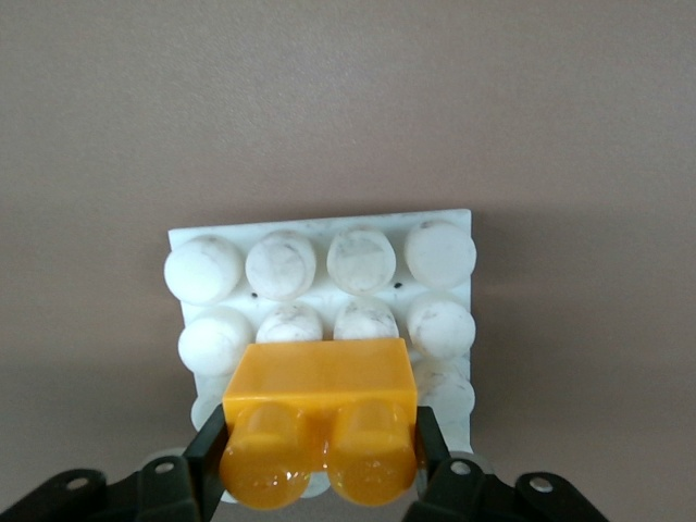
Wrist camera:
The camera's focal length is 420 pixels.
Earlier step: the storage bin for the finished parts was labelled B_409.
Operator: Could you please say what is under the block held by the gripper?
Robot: A white piece with round studs is under it.
Operator: Of the two, the surface at column 539, row 500 and the yellow block at column 321, row 418, which is closest to the camera?
Robot: The surface at column 539, row 500.
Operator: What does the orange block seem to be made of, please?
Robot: It seems to be made of shiny plastic.
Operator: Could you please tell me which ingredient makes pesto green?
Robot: Usually fresh basil.
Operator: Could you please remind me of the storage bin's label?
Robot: It is B_409.
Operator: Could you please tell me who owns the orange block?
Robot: Sorry, the photo can't show that.
Operator: What's the distance between the surface at column 601, row 234 and the yellow block at column 321, row 418? Measure in cm.
Robot: 14.8 centimetres.
